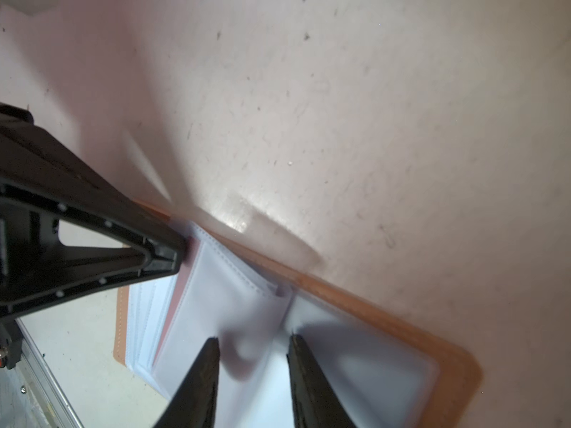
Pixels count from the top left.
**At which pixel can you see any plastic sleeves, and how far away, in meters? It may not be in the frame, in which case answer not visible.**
(244, 296), 0.101m

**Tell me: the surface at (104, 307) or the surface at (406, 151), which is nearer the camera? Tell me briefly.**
Closer: the surface at (406, 151)

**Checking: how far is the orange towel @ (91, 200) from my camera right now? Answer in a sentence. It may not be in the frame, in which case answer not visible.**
not visible

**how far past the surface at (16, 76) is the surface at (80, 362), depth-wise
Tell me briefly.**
Close to 0.042m.

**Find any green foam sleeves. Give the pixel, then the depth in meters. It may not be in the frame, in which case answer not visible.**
not visible

